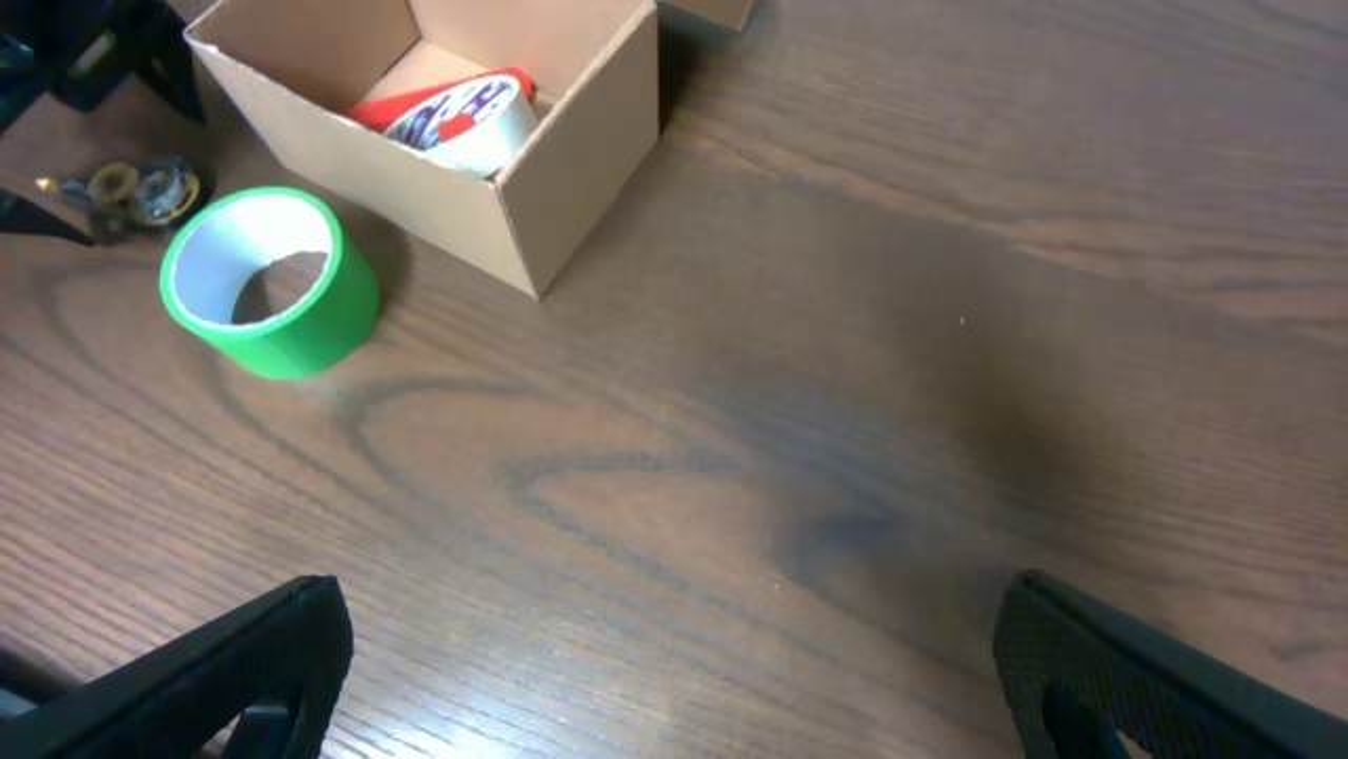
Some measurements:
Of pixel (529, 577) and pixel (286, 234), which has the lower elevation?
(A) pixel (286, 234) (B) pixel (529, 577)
B
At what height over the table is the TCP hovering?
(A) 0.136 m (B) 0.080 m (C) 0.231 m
C
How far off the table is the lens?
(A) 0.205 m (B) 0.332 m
B
